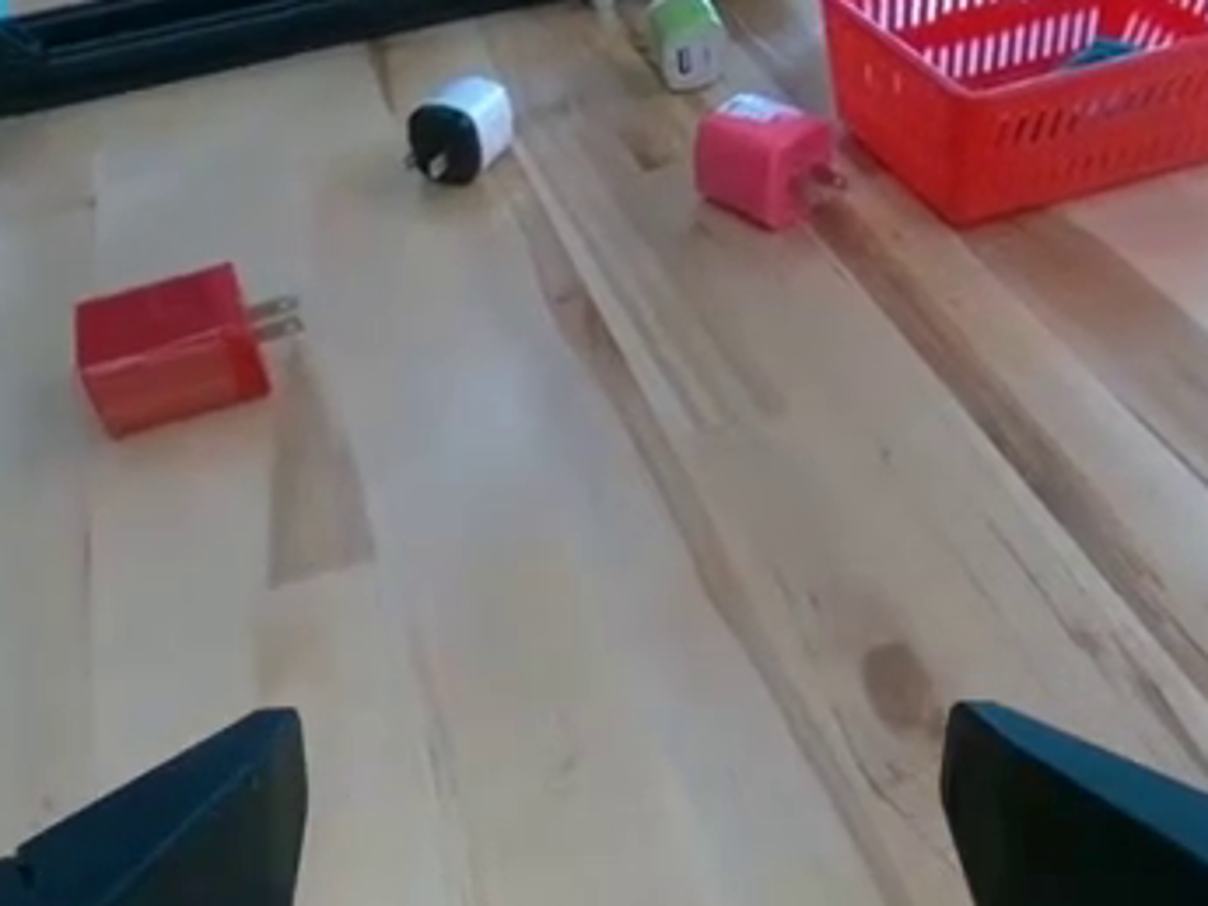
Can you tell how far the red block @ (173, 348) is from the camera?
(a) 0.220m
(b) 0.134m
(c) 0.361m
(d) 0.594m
(c)
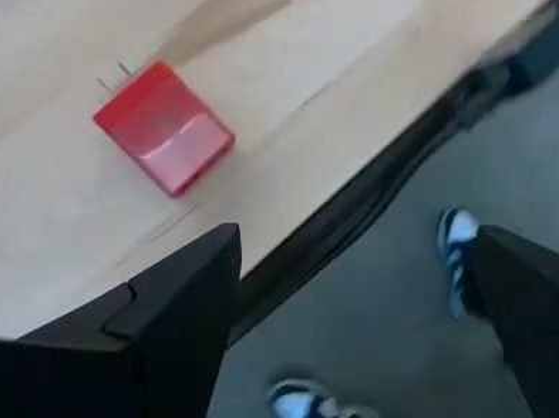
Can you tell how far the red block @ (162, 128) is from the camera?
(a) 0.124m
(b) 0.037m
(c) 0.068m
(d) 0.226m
(d)
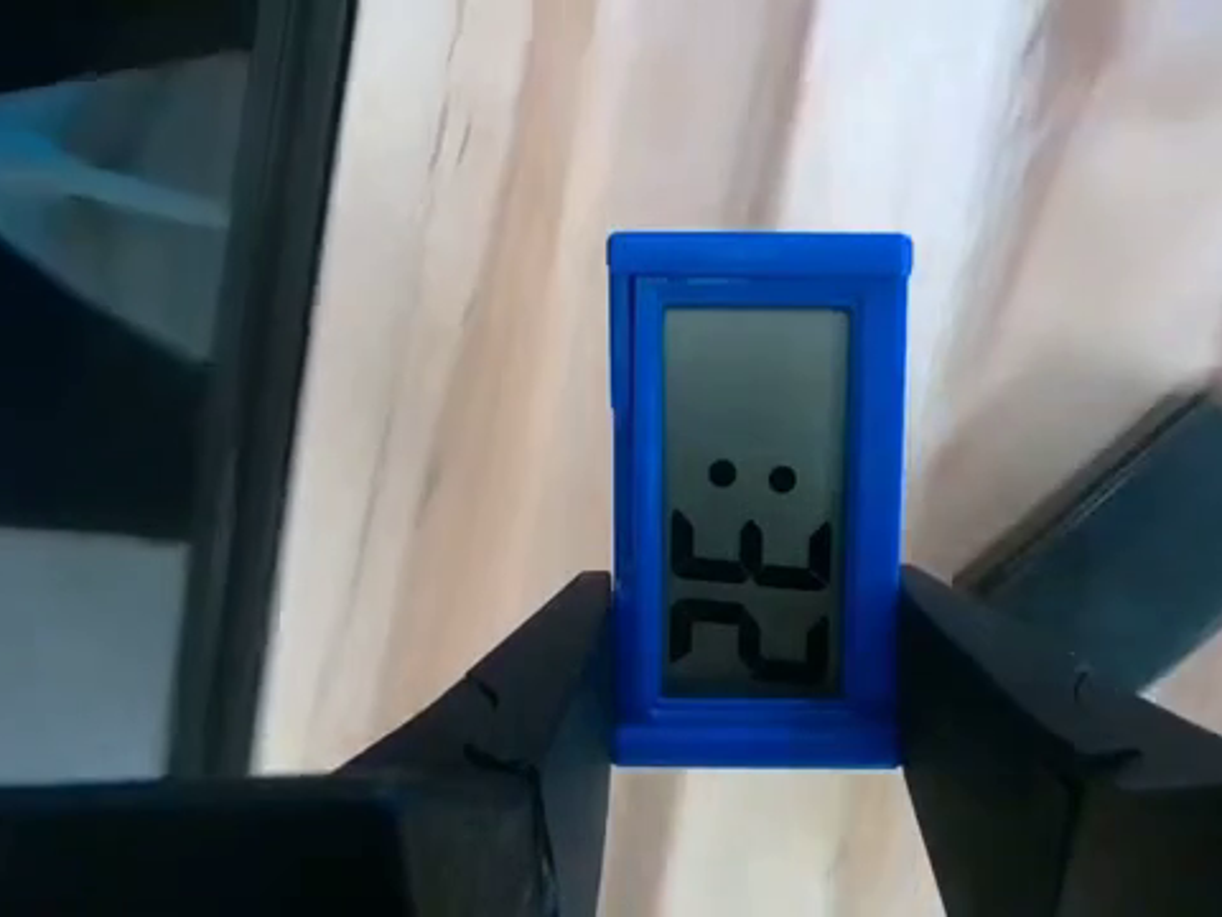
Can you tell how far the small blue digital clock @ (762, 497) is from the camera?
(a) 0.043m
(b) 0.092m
(b)
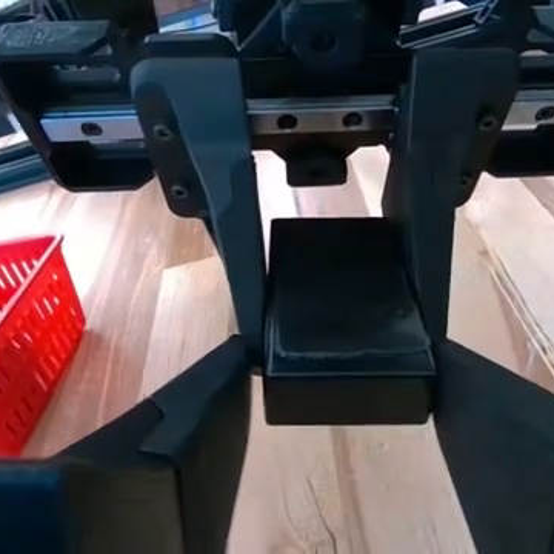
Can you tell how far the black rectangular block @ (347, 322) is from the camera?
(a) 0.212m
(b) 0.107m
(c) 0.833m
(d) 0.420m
(b)
